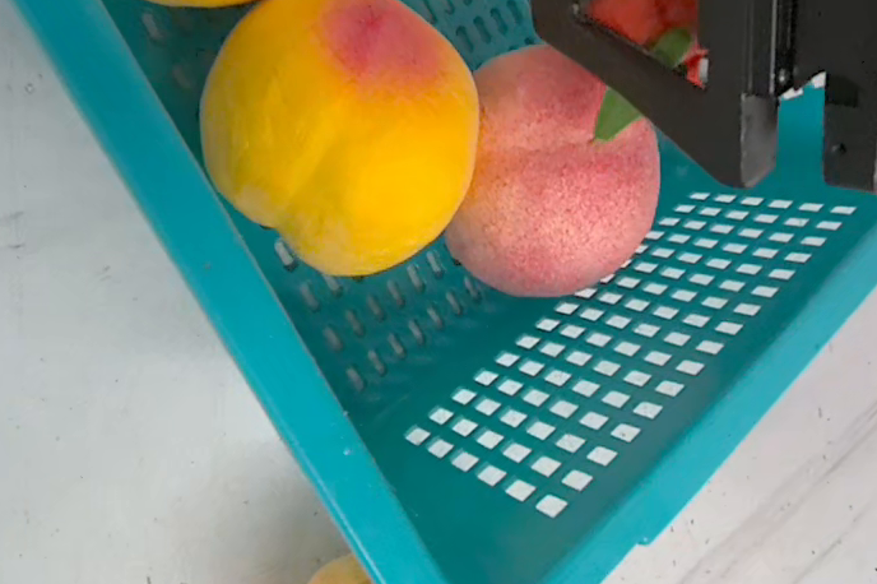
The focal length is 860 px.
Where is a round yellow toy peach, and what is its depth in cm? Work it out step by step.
Position in the image: (340, 117)
Edges: (228, 36), (454, 210)
Apparent size = √((454 - 228)² + (210 - 36)²) = 285 px
Physical size ≈ 7.4 cm
Distance from the camera = focal length × physical size / apparent size = 860 × 7.4 / 285 = 22.3 cm
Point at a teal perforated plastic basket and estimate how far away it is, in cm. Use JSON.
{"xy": [502, 436], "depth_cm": 26.0}
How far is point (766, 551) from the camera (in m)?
0.413
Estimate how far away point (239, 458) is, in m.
0.273
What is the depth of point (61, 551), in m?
0.245
